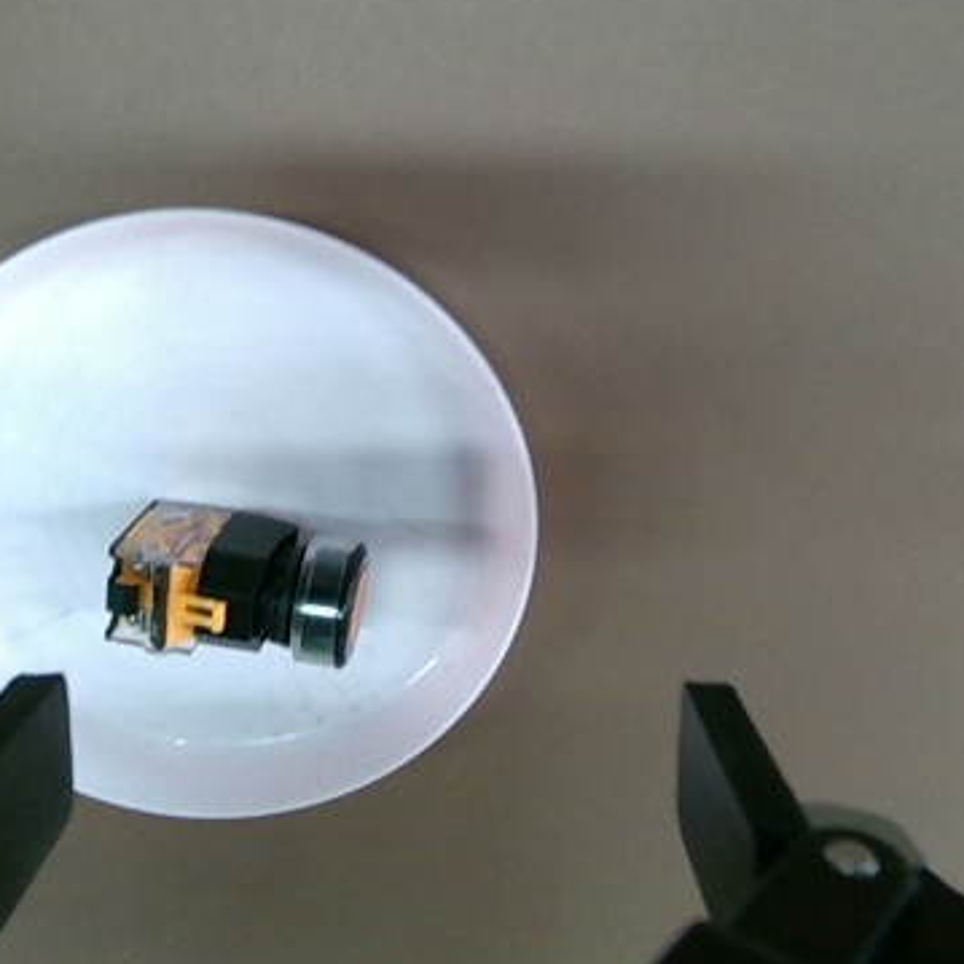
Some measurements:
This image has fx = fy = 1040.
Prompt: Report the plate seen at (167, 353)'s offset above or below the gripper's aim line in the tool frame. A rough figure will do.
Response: up 38 millimetres

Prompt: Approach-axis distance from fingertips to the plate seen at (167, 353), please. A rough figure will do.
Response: around 133 millimetres

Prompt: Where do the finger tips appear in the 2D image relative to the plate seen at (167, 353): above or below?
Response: below

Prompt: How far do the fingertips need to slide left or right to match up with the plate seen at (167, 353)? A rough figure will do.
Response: left 67 millimetres

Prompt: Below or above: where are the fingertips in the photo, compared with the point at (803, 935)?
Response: above

